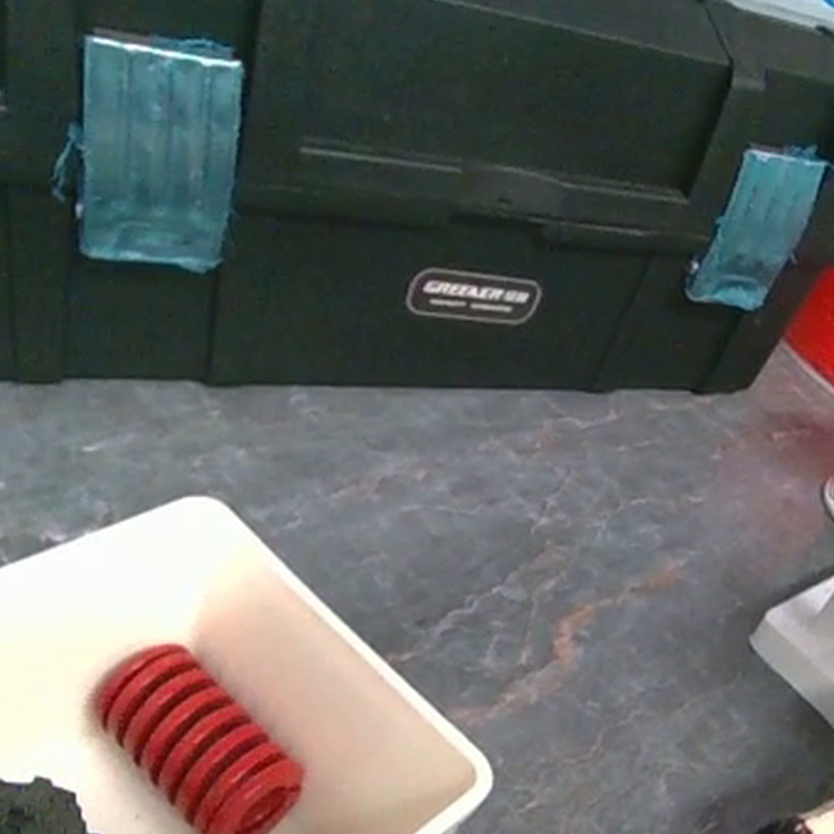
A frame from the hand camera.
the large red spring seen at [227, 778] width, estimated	29 mm.
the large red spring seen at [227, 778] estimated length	58 mm.
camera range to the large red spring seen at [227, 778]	237 mm.
